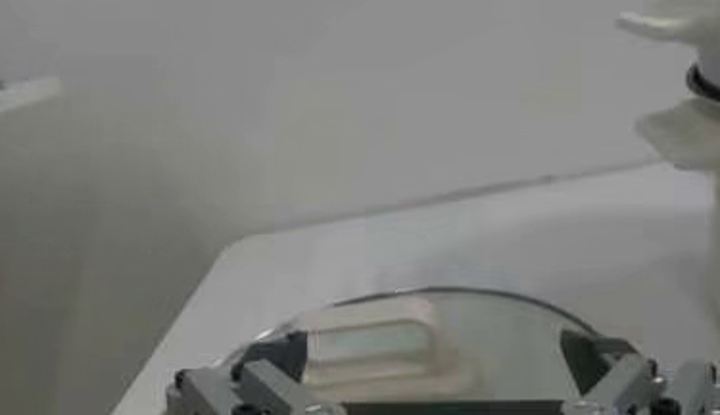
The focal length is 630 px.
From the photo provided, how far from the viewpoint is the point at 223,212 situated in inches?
28.01

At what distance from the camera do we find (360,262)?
57.5 centimetres

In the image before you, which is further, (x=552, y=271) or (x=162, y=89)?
(x=162, y=89)

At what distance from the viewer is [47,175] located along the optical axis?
71.0cm

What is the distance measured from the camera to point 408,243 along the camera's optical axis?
23.47 inches

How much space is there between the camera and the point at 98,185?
71.0 centimetres

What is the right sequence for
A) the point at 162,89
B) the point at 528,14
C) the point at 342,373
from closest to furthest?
the point at 342,373, the point at 528,14, the point at 162,89

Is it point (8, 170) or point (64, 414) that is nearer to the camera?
point (8, 170)

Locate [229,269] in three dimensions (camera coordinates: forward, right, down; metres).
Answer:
(0.629, -0.126, 0.061)

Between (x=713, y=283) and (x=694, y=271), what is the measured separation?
0.225ft

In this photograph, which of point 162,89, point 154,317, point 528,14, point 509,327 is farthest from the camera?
point 154,317

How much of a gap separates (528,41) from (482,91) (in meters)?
0.07

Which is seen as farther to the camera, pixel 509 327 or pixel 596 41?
pixel 596 41

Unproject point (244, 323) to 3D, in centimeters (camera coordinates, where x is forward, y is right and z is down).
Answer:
(51.1, -9.0, 9.2)

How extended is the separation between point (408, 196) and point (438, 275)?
186mm

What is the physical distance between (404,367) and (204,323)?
0.24 meters

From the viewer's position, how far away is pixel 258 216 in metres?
0.71

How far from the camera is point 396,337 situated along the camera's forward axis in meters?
0.34

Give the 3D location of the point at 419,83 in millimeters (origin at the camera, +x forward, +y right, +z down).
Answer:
(646, 62, -128)

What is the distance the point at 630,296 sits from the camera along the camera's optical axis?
42.4 centimetres

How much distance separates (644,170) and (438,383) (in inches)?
16.51

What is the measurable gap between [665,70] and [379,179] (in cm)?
31.8

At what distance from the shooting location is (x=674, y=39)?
10.36 inches
